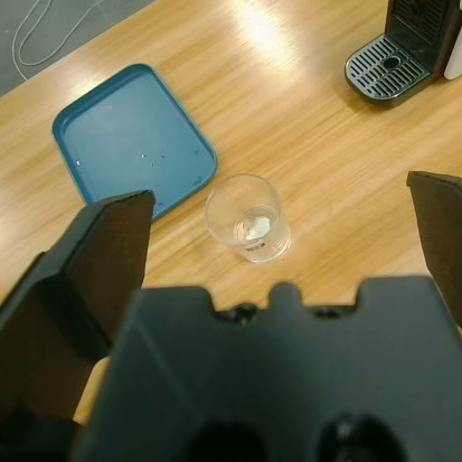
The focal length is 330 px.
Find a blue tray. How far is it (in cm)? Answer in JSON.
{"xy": [128, 138], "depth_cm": 45.3}
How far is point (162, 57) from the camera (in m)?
0.496
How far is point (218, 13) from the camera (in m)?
0.507
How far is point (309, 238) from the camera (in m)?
0.366
